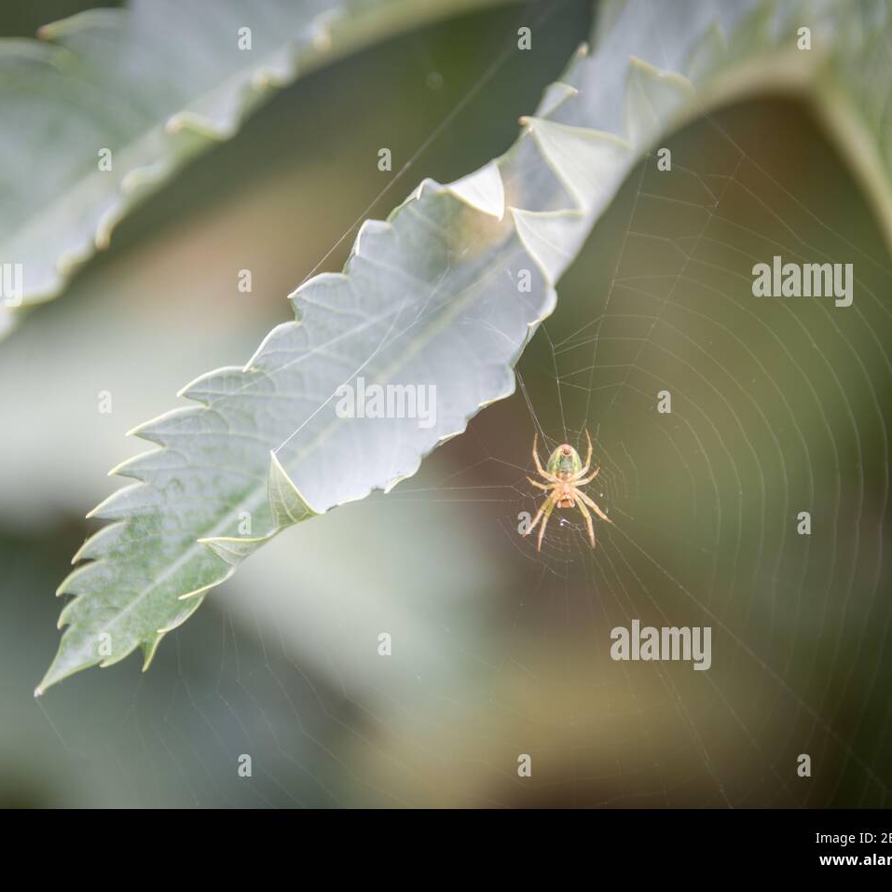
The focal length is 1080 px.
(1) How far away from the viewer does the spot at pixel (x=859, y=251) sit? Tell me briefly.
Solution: It's 107 mm away.
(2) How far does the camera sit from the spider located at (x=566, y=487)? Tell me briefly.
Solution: 129 mm from the camera.
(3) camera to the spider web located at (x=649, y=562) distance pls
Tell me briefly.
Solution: Close to 119 mm.
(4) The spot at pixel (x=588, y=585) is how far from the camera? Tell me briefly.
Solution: Looks like 121 mm.
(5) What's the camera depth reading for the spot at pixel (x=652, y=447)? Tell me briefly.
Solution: Close to 115 mm.
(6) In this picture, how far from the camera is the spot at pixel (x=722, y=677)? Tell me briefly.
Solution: It's roughly 119 mm from the lens.
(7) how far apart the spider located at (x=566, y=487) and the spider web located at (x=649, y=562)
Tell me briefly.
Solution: approx 15 mm
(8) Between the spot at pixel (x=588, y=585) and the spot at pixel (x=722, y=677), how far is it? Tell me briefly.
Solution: My estimate is 18 mm.
